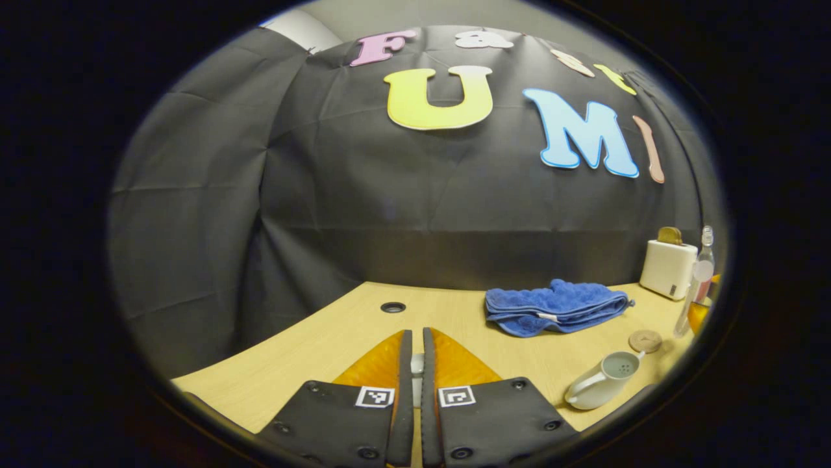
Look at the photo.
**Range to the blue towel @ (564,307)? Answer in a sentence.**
In this image, the depth of the blue towel @ (564,307) is roughly 12.8 in.

